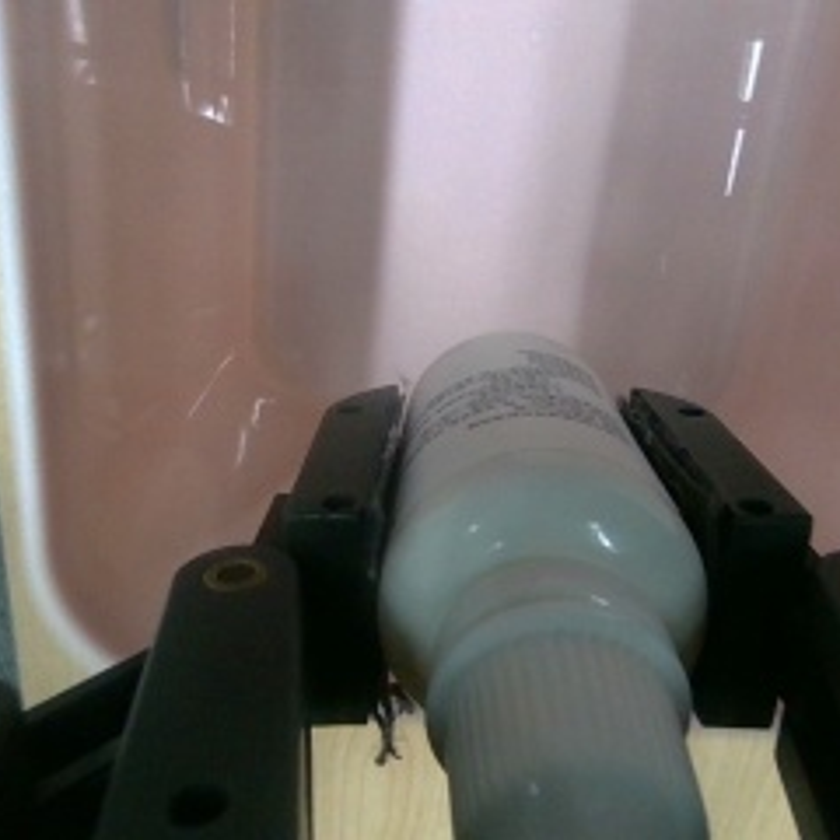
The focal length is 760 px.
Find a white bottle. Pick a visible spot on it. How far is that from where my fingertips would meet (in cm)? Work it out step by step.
Where the fingertips would meet: at (496, 463), depth: about 11.2 cm
White bottle: at (544, 582), depth: about 6.5 cm
Ahead = object depth - fingertip depth = 6.5 - 11.2 = -4.7 cm
Right of the fingertips: about 0.0 cm
Down from the fingertips: about 0.7 cm
Distance = sqrt(ahead^2 + right^2 + down^2) = sqrt((-4.7)^2 + 0.0^2 + 0.7^2) = 4.8 cm
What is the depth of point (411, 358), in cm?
22.3
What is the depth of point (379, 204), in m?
0.207
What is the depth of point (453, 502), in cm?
7.3
